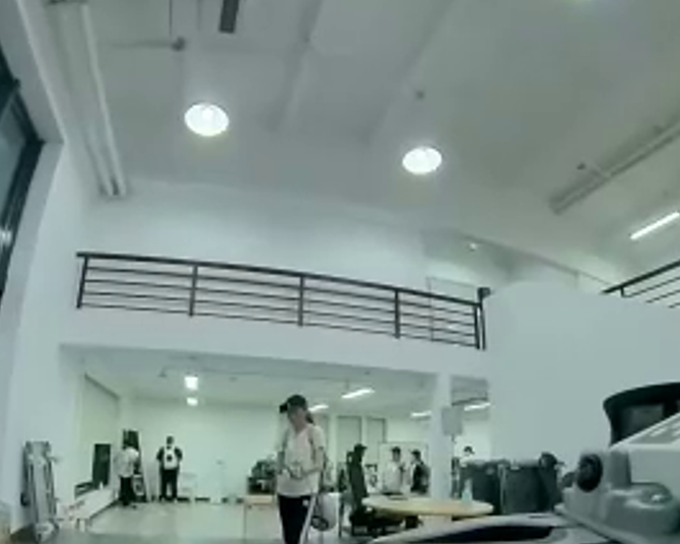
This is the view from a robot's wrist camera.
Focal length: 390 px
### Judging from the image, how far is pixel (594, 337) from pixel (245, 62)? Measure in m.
5.40 meters

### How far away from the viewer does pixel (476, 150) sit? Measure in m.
6.50 meters

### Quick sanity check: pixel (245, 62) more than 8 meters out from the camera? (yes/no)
no

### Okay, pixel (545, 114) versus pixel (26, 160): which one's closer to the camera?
pixel (26, 160)

